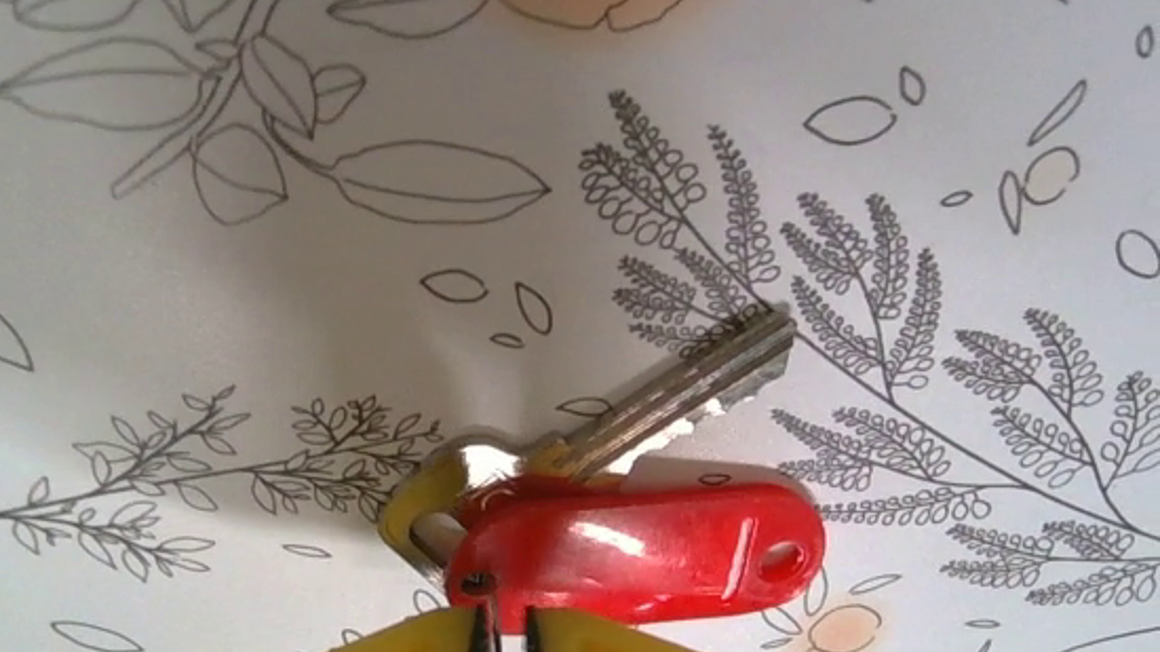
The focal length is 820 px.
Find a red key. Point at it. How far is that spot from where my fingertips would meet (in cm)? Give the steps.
Where the fingertips would meet: pixel (508, 643), depth ≈ 9.4 cm
Red key: pixel (726, 551), depth ≈ 10.2 cm
Ahead = object depth - fingertip depth = 10.2 - 9.4 = 0.8 cm
Right of the fingertips ≈ 2.7 cm
Down from the fingertips ≈ -0.8 cm
Distance = √(ahead² + right² + down²) = √(0.8² + 2.7² + (-0.8)²) = 2.9 cm
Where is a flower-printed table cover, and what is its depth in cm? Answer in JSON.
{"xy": [258, 163], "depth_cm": 7.7}
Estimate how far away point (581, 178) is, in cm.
8.1
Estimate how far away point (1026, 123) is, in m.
0.081
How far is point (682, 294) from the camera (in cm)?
8.8
